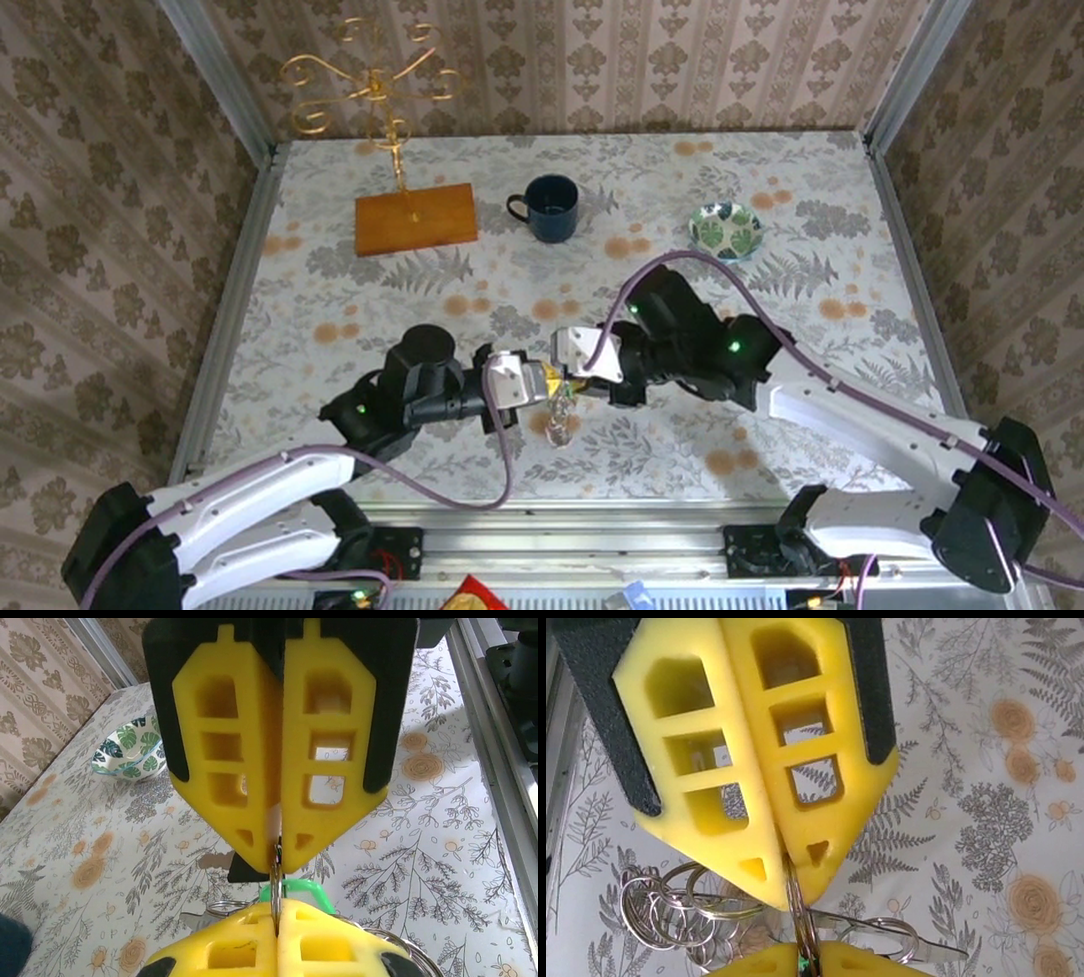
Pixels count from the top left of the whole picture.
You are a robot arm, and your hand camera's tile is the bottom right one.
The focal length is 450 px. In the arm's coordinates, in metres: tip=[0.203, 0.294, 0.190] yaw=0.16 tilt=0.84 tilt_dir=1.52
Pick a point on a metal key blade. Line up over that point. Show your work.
Metal key blade: pixel (927, 947)
Going straight down, the gripper lands at: (734, 970)
Offset right in the picture ~ 0.120 m
Offset up in the picture ~ 0.012 m
Picture right, in the arm's axes = (cos(yaw), sin(yaw)) = (cos(0.16), sin(0.16)) = (0.987, 0.159)
Picture up, in the arm's axes = (-sin(yaw), cos(yaw)) = (-0.159, 0.987)
Move = offset right * picture right + offset up * picture up = 0.120 * (0.987, 0.159) + 0.012 * (-0.159, 0.987) = (0.117, 0.031) m
Goal = tip + move = (0.203, 0.294) + (0.117, 0.031) = (0.320, 0.325) m
Length of the move = sqrt(0.117**2 + 0.031**2) = 0.121 m
Lined up already (within 0.02 m)? 0.121 >= 0.02, so no
